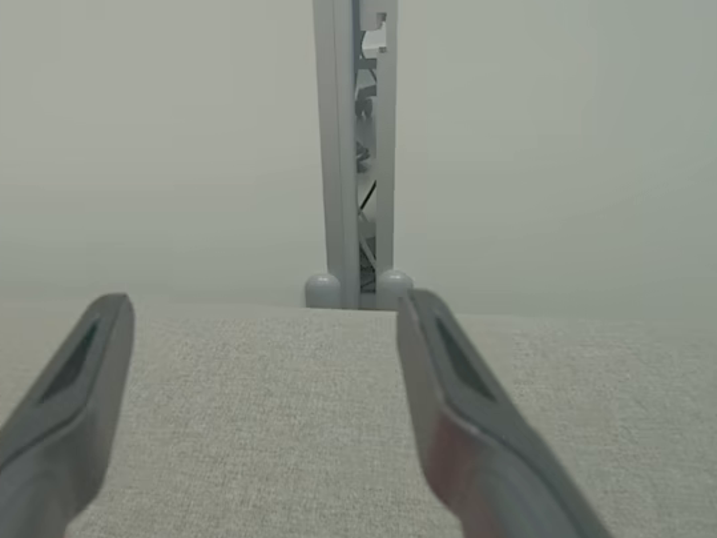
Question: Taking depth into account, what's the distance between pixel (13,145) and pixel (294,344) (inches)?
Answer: 18.5

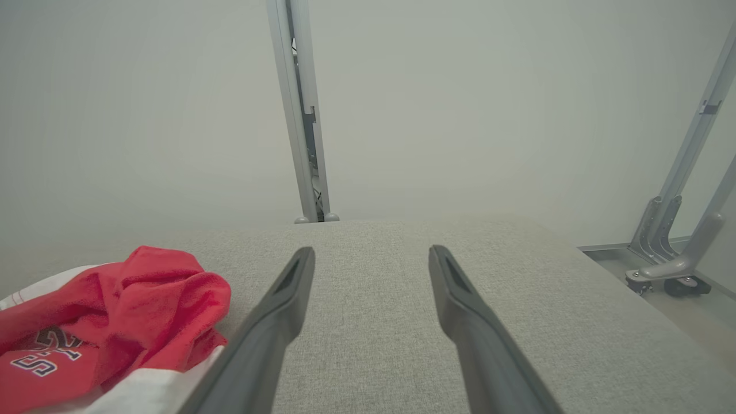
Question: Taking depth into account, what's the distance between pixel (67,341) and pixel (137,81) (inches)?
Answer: 24.1

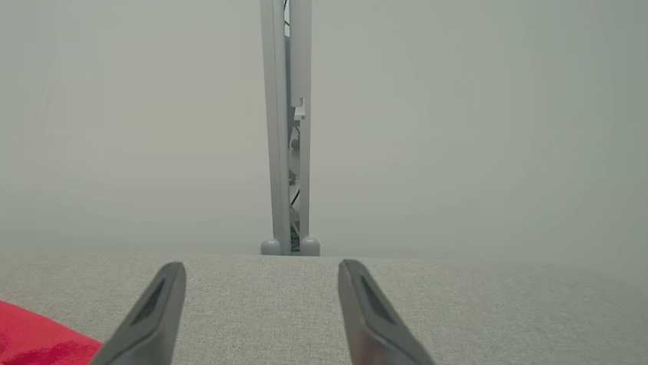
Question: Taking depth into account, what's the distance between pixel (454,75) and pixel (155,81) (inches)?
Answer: 19.1

